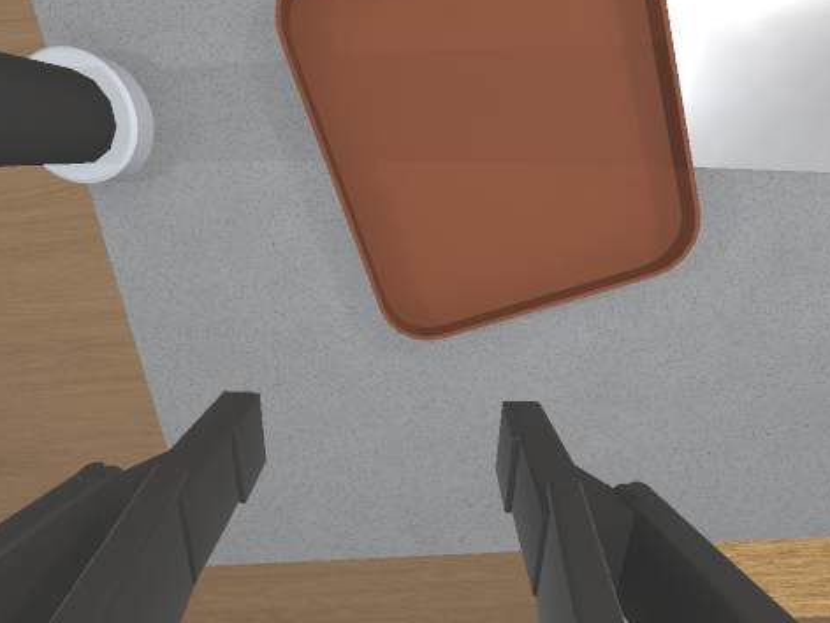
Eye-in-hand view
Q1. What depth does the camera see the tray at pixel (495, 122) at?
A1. 31 cm

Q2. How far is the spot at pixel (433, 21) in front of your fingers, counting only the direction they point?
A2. 23 cm

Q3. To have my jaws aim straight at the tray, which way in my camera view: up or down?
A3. Up

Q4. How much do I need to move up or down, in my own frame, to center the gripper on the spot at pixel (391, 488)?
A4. Down by 22 cm

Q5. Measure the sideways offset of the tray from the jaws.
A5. Right by 6 cm

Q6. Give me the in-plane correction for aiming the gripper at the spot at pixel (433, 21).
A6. Right by 2 cm, then up by 15 cm

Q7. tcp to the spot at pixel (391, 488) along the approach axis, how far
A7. 22 cm

